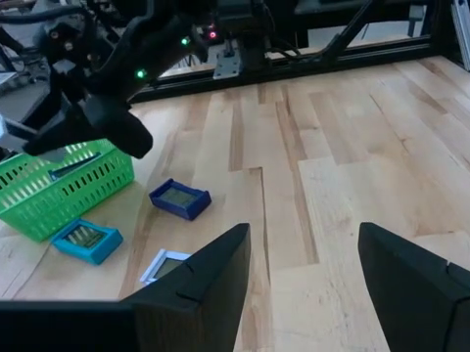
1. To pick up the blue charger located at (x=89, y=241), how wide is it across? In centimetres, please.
The blue charger located at (x=89, y=241): about 3.7 centimetres.
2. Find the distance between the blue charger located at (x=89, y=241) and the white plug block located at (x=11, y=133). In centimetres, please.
My estimate is 12.3 centimetres.
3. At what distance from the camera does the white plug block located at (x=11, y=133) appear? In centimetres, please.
The camera is 29.3 centimetres from the white plug block located at (x=11, y=133).
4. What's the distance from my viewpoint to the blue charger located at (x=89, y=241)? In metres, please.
I'd say 0.311 metres.
